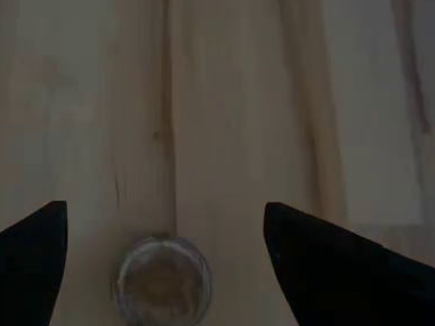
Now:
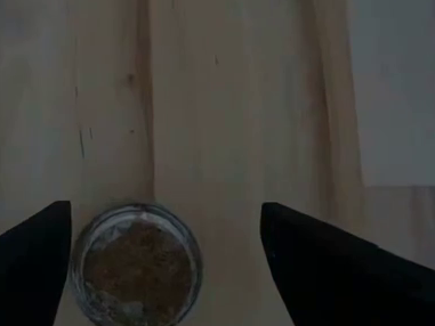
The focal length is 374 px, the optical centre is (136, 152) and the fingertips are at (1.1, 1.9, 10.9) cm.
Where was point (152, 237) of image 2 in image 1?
[172, 259]
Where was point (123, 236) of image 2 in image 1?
[151, 259]
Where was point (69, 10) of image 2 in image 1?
[106, 76]
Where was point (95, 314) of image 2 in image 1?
[134, 317]
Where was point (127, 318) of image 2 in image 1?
[156, 323]
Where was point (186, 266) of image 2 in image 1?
[201, 282]
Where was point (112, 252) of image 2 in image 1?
[144, 271]
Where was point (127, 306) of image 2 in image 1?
[156, 313]
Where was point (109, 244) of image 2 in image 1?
[141, 265]
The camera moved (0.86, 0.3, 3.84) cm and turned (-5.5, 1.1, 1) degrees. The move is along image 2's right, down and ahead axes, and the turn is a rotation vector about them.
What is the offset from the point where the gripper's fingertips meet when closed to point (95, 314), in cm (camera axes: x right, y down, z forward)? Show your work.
Match in image 1: (134, 317)
Lens distortion: small
Corrected for the turn = (134, 317) rotated by (5.5, -1.1, -1) degrees = (129, 276)
Shift in y = 276 - 314 = -38 px
Pixels from centre = 276 - 152 = 124 px
Depth = (focal length * move down - pixels from centre * move ahead) / shift = (374 * 0.3 - 124 * 3.84) / (-38) = (112.2 - 476.16) / (-38) = -363.96 / (-38) = 9.6 cm
Right of the camera = (x - centre x) * depth / focal length = (95 - 136) * 9.6 / 374 = -1.1 cm
Down from the camera = (y - centre y) * depth / focal length = (314 - 152) * 9.6 / 374 = 4.2 cm
From the fingertips = (right, down, depth) - fingertips = (-1.1, 4.2, 9.6) - (1.1, 1.9, 10.9) = (-2.2, 2.3, -1.3) cm
Between the fingers? maybe
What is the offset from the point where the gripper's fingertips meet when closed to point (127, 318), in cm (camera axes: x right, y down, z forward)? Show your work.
Match in image 1: (156, 323)
Lens distortion: small
Corrected for the turn = (156, 323) rotated by (5.5, -1.1, -1) degrees = (151, 281)
Shift in y = 281 - 318 = -37 px
Pixels from centre = 281 - 152 = 129 px
Depth = (focal length * move down - pixels from centre * move ahead) / shift = (374 * 0.3 - 129 * 3.84) / (-37) = (112.2 - 495.36) / (-37) = -383.16 / (-37) = 10.4 cm
Right of the camera = (x - centre x) * depth / focal length = (127 - 136) * 10.4 / 374 = -0.3 cm
Down from the camera = (y - centre y) * depth / focal length = (318 - 152) * 10.4 / 374 = 4.6 cm
From the fingertips = (right, down, depth) - fingertips = (-0.3, 4.6, 10.4) - (1.1, 1.9, 10.9) = (-1.4, 2.7, -0.5) cm
Between the fingers? no
